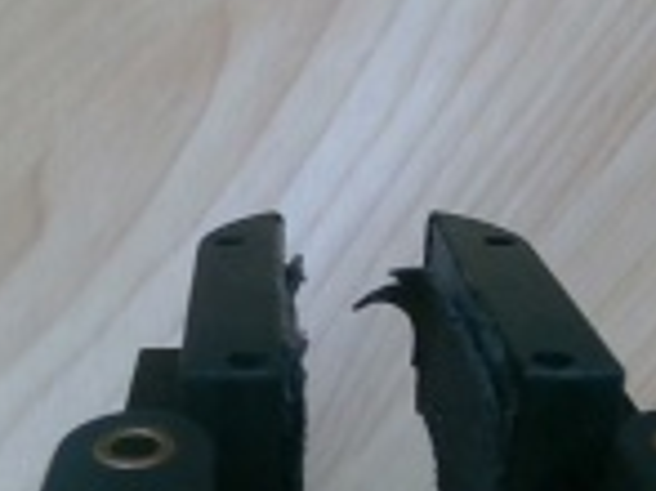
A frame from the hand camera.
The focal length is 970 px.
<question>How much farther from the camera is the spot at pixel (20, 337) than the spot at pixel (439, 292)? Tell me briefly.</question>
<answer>Close to 67mm.</answer>
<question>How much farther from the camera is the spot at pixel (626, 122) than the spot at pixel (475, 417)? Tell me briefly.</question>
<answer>Close to 90mm.</answer>
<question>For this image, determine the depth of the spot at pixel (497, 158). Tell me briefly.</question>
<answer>178mm or so.</answer>
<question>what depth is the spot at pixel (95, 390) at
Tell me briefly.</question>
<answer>164mm from the camera.</answer>
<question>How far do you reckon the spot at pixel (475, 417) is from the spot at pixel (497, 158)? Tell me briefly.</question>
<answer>roughly 96mm</answer>
